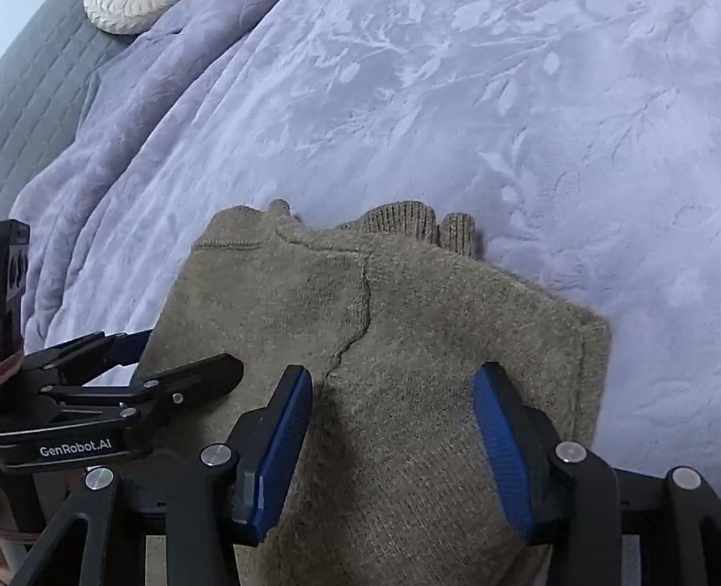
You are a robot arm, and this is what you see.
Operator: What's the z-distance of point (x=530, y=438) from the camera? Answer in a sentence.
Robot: In camera coordinates, point (x=530, y=438) has a depth of 7.8 centimeters.
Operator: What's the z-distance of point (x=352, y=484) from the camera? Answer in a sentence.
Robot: In camera coordinates, point (x=352, y=484) has a depth of 11.0 centimeters.
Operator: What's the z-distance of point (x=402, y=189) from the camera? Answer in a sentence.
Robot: In camera coordinates, point (x=402, y=189) has a depth of 19.1 centimeters.
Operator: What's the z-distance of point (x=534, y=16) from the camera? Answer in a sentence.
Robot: In camera coordinates, point (x=534, y=16) has a depth of 17.7 centimeters.
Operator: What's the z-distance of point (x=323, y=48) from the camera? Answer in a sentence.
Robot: In camera coordinates, point (x=323, y=48) has a depth of 30.0 centimeters.
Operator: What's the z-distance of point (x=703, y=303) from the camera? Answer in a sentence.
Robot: In camera coordinates, point (x=703, y=303) has a depth of 8.9 centimeters.
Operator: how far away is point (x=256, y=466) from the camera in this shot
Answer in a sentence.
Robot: Judging by eye, point (x=256, y=466) is 7.6 centimeters from the camera.
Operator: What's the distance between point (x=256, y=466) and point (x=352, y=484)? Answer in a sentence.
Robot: Point (x=256, y=466) and point (x=352, y=484) sit about 4.3 centimeters from each other.
